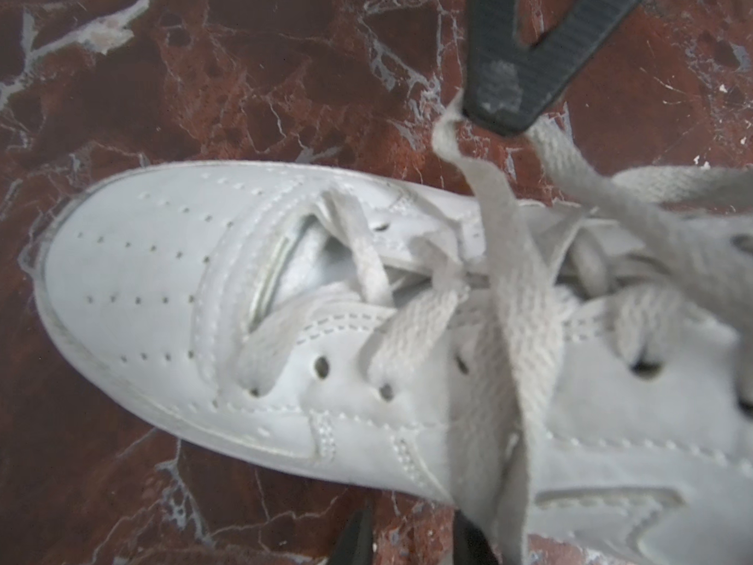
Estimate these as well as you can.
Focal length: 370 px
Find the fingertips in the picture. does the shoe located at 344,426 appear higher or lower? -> Higher
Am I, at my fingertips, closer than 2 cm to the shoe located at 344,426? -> Nope
